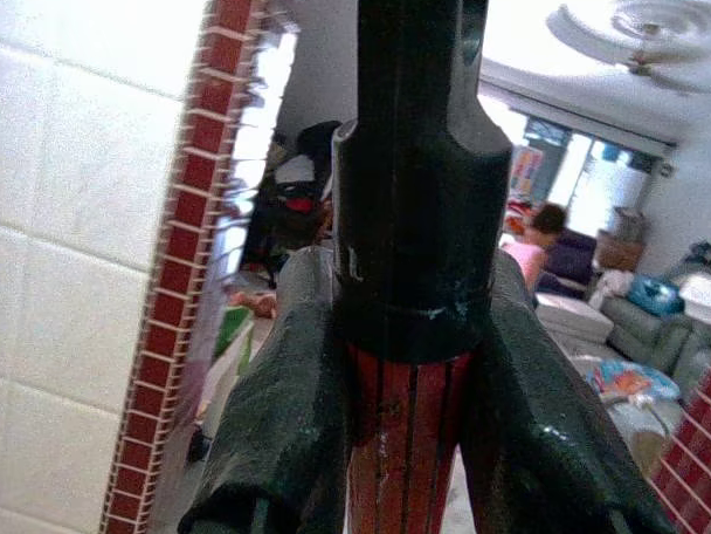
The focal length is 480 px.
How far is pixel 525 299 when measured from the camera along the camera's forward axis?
74 mm

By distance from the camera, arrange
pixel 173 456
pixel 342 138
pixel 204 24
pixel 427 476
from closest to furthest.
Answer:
pixel 342 138 < pixel 427 476 < pixel 204 24 < pixel 173 456

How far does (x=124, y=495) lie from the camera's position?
2.463 feet

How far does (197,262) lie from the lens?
624 millimetres

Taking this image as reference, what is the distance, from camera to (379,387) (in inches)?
2.74

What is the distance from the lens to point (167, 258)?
0.625 metres

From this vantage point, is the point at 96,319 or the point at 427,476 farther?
the point at 96,319

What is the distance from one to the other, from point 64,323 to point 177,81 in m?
0.382

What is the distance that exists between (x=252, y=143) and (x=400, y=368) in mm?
637

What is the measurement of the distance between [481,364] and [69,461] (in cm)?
88.2

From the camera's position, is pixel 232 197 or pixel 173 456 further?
pixel 173 456

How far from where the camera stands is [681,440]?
83.2 centimetres

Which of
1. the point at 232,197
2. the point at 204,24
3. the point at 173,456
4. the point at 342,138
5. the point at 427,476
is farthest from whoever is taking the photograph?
the point at 173,456

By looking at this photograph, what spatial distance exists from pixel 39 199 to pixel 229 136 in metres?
0.279

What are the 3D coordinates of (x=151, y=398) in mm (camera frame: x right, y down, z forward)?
(-295, 190, 697)

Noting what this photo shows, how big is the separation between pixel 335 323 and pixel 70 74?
2.164 ft

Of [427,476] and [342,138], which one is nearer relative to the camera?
[342,138]

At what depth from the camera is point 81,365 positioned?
0.704m

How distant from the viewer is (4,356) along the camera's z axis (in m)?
0.717

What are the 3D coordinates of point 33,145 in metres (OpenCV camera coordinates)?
(-0.412, -0.155, 0.615)

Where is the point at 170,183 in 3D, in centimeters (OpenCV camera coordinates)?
(-23.1, -10.5, 59.9)

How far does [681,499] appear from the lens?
0.799 metres

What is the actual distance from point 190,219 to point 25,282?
0.274 m
